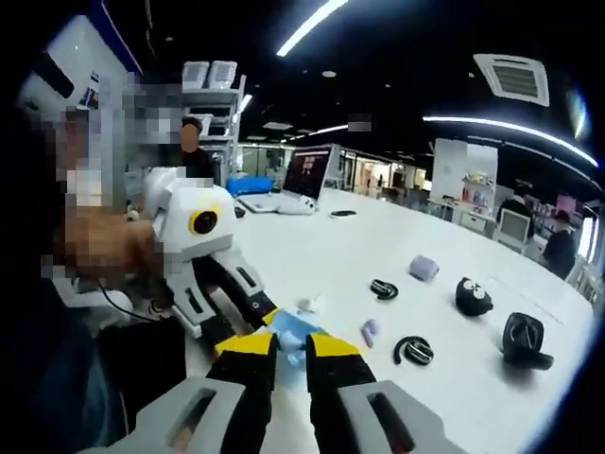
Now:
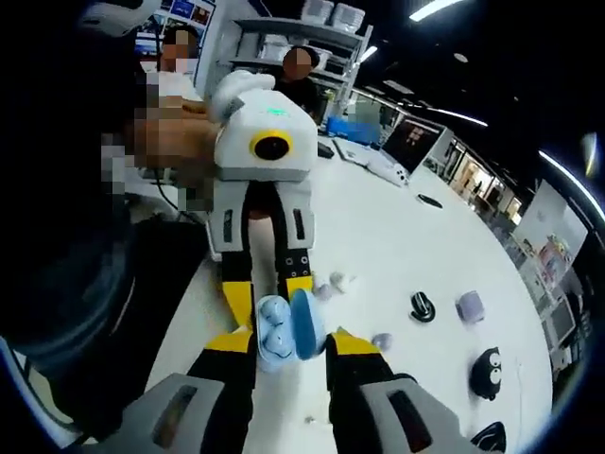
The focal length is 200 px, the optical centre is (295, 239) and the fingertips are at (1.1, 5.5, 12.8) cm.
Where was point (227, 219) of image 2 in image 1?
[190, 296]
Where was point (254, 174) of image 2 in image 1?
[198, 250]
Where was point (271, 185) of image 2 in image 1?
[209, 257]
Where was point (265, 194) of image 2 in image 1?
[207, 267]
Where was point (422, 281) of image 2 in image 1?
[370, 273]
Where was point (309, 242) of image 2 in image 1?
[261, 286]
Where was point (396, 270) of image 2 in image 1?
[345, 275]
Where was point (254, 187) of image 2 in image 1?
[197, 264]
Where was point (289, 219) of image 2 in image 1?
[237, 276]
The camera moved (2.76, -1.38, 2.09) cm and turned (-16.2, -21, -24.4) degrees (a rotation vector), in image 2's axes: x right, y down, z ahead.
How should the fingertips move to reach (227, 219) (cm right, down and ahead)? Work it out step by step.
Match in image 1: (190, 296)
Lens distortion: too large to triangulate
Estimated depth ≈ 14.4 cm
Right of the camera ≈ -5.1 cm
Down from the camera ≈ -1.5 cm
From the fingertips = (right, down, depth) - fingertips = (-5.1, -1.5, 14.4) - (1.1, 5.5, 12.8) = (-6.2, -7.0, 1.6) cm
Would the fingertips close on that exact spot? no
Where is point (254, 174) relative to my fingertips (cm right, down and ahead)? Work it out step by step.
Match in image 1: (198, 250)
Lens distortion: too large to triangulate
Estimated depth ≈ 14.5 cm
Right of the camera ≈ -3.1 cm
Down from the camera ≈ -5.0 cm
From the fingertips = (right, down, depth) - fingertips = (-3.1, -5.0, 14.5) - (1.1, 5.5, 12.8) = (-4.2, -10.5, 1.7) cm
Would the fingertips close on that exact spot? no
